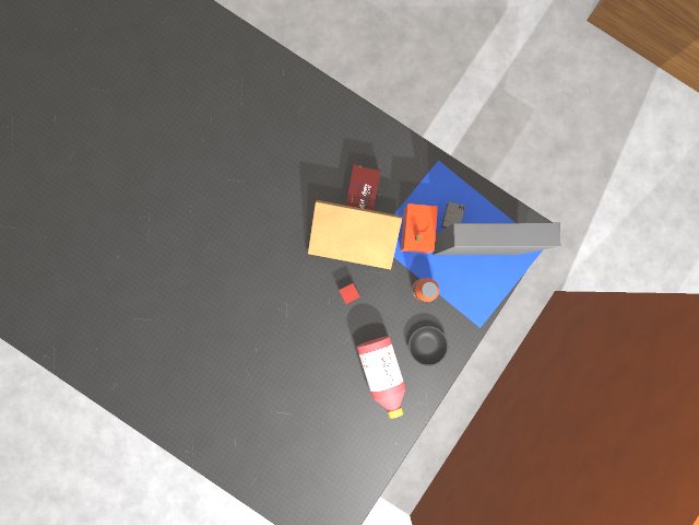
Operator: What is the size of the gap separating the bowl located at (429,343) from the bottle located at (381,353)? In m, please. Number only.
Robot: 0.030
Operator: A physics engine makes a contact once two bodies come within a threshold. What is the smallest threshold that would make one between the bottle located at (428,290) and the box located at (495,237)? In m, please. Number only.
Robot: 0.052
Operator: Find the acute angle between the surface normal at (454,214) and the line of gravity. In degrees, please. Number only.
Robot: 0
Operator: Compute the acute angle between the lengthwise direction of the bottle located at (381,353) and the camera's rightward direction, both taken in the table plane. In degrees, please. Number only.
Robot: 73
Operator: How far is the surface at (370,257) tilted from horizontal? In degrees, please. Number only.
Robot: 27
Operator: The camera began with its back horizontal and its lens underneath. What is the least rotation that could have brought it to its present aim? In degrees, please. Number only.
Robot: 3
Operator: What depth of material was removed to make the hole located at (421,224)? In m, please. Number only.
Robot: 0.003
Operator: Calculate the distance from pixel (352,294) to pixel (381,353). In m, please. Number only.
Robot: 0.133
